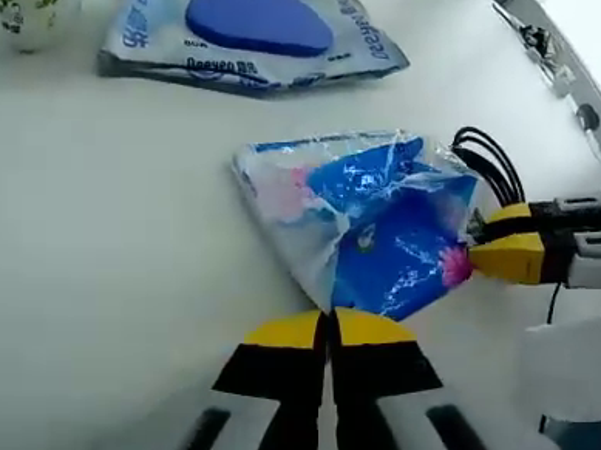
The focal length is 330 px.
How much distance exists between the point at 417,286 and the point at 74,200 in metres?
0.162

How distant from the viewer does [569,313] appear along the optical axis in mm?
269

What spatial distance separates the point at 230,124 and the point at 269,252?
6.9cm

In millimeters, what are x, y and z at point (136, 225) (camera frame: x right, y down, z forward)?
(-68, 2, 123)

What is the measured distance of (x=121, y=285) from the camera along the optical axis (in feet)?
0.369

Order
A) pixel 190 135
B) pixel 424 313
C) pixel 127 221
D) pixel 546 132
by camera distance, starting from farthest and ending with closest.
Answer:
pixel 546 132 → pixel 424 313 → pixel 190 135 → pixel 127 221

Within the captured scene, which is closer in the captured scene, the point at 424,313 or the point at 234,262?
the point at 234,262

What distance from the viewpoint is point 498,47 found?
0.544 meters

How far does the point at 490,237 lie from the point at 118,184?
21.4 centimetres

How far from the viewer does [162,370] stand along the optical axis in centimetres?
10.9

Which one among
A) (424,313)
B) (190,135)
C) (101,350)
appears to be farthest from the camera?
(424,313)

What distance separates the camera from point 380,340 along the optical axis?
95 millimetres

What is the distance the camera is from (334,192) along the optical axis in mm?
142

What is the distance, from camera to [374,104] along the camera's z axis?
224 mm

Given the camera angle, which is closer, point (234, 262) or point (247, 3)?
point (234, 262)

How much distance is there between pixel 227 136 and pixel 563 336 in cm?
35.5

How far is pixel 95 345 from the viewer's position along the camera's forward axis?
0.099 meters

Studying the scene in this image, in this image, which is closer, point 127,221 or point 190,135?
point 127,221

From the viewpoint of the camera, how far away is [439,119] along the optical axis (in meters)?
0.262

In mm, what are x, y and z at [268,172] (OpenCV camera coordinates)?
(-14, -23, 142)

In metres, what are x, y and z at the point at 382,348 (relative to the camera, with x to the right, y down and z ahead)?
(0.023, 0.038, 0.091)

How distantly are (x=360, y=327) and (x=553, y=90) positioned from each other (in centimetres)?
115.0

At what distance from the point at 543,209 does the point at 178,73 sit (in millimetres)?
241
